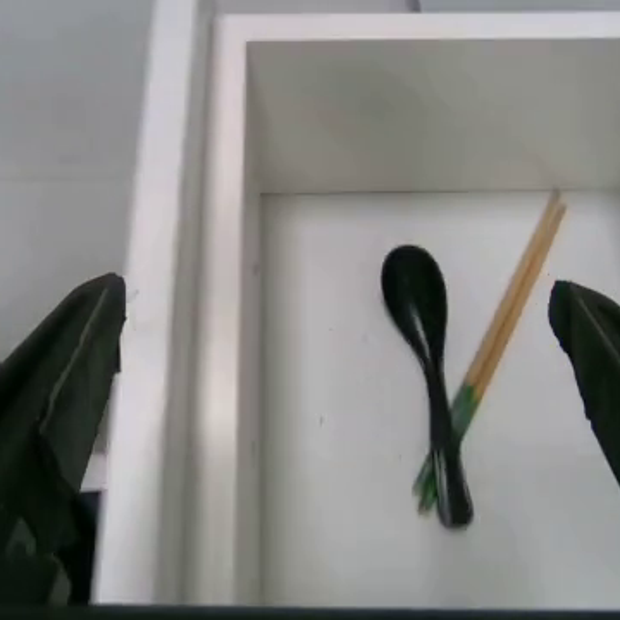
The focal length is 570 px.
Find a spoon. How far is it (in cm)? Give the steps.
Position in the image: (414, 290)
Opposite edges: (405, 247), (461, 526)
Span in pixels = sqrt((461 - 405)^2 + (526 - 247)^2) = 285 px
Actual span ≈ 15.7 cm
Depth = focal length * actual span / span in pixels = 570 * 15.7 / 285 = 31.4 cm
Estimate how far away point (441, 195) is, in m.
0.384
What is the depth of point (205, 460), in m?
0.202
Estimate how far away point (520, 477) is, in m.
0.311
